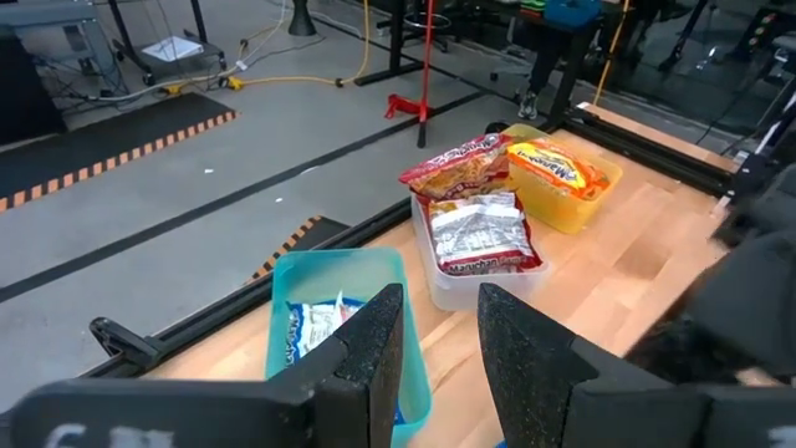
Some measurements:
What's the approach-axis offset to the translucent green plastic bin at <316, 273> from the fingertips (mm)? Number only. 288
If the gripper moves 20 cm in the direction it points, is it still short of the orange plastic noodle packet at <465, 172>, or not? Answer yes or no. Yes
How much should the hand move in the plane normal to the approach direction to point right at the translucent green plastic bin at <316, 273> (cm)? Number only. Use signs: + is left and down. (10.2, 13.6)
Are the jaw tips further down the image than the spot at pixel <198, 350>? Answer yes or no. No
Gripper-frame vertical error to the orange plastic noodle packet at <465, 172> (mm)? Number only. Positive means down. 44
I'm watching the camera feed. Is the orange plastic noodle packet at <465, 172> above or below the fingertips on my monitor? Above
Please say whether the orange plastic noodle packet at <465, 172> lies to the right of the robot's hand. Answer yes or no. Yes
